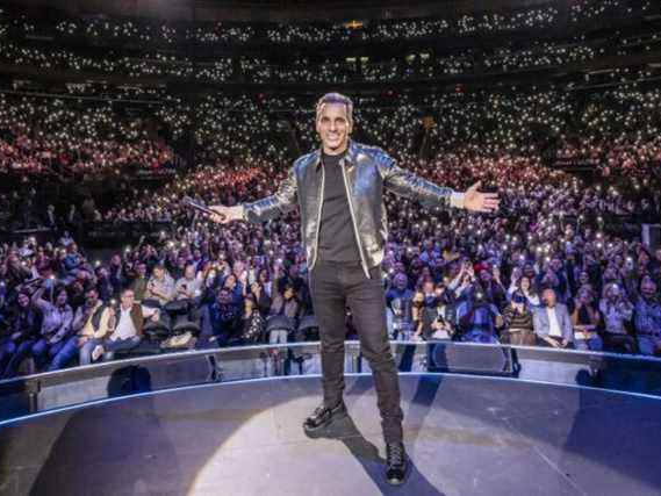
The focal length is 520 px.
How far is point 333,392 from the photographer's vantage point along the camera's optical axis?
8.30 feet

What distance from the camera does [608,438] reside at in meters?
2.42

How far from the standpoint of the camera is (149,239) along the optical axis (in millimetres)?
16349

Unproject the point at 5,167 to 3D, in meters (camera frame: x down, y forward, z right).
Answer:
(-2.62, 17.11, -10.64)

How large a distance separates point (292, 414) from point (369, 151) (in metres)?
1.42

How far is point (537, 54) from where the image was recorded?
94.0 ft

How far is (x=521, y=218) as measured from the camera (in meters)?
14.3

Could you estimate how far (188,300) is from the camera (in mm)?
7952

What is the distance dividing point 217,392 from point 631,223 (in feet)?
49.7

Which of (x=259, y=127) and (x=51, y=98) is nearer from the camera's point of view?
(x=51, y=98)

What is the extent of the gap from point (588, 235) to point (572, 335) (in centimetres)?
596

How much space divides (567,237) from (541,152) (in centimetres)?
1753

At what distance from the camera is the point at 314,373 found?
11.3ft

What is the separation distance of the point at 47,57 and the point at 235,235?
20.4m

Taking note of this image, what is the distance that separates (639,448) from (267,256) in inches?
310

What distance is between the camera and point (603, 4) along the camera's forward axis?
26.3m

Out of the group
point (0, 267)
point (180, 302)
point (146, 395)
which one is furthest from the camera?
point (0, 267)

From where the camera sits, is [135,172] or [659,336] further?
[135,172]

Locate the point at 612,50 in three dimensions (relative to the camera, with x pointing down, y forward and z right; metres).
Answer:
(-10.12, 26.26, 14.47)

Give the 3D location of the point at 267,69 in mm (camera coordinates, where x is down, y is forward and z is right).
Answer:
(-10853, 31445, -3799)

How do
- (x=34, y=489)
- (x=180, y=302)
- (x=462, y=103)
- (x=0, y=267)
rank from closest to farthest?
(x=34, y=489) → (x=180, y=302) → (x=0, y=267) → (x=462, y=103)

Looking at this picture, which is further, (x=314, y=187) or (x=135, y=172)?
(x=135, y=172)

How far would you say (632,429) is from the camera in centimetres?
251
